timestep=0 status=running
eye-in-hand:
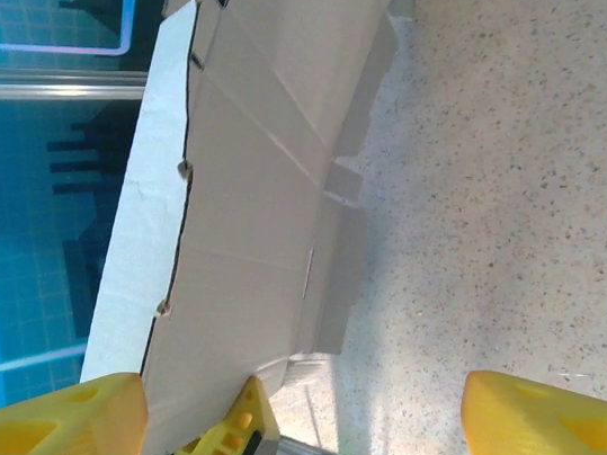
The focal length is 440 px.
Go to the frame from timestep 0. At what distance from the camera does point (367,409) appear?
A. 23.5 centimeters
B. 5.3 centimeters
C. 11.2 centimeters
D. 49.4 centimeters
D.
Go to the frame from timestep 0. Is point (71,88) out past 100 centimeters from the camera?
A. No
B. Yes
A.
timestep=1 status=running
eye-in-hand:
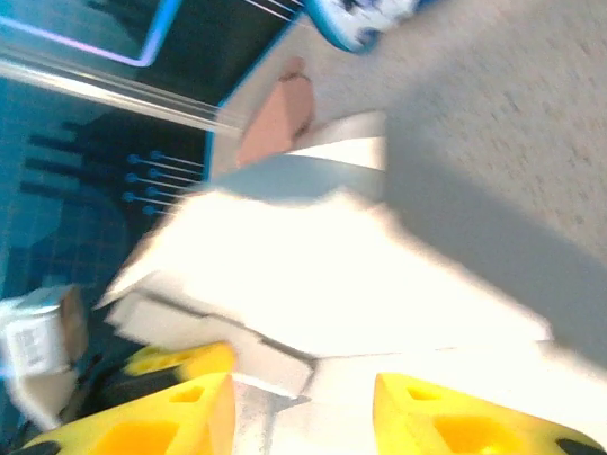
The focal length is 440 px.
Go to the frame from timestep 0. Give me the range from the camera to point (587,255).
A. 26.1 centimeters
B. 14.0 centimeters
A.
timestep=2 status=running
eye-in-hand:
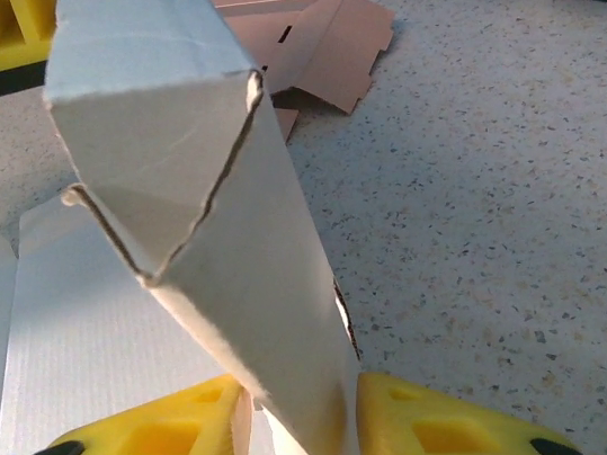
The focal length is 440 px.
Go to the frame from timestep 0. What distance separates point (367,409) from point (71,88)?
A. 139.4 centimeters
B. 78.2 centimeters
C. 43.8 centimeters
B.
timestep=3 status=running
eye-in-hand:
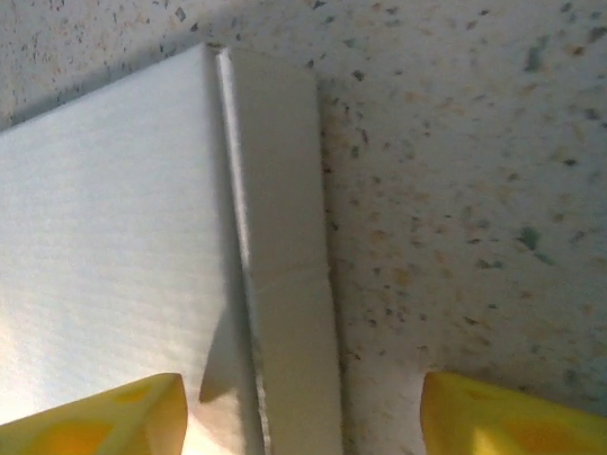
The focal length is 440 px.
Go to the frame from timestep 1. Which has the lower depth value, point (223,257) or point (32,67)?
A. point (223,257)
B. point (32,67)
A.
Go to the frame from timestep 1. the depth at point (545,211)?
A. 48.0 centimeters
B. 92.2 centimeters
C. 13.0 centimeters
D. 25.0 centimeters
D.
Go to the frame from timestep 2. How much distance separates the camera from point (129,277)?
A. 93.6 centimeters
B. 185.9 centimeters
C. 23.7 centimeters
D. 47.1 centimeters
C.
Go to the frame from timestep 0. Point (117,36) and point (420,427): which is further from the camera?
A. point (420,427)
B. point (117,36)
B.
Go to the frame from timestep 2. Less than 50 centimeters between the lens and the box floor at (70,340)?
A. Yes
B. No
A.
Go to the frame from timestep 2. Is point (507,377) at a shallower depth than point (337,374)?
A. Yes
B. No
B.
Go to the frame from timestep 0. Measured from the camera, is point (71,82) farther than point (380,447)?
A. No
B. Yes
B.
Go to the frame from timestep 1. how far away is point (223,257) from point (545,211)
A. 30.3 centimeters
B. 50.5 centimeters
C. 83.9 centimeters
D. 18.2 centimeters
D.
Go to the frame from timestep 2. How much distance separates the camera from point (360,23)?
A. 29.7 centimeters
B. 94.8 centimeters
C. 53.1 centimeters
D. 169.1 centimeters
A.
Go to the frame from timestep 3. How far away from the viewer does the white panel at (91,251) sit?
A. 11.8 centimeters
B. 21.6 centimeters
A.
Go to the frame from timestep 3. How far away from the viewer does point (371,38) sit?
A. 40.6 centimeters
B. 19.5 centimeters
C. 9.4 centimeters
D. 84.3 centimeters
C.
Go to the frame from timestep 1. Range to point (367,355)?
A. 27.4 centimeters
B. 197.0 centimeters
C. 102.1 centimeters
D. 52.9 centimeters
A.
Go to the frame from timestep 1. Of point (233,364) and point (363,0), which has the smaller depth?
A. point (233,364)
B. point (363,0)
A.
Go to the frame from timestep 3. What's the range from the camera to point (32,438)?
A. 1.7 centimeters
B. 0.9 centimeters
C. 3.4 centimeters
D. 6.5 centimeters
D.
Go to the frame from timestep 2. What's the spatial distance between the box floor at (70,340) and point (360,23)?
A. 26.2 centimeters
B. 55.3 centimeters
A.
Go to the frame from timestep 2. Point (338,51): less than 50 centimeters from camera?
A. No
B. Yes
B.
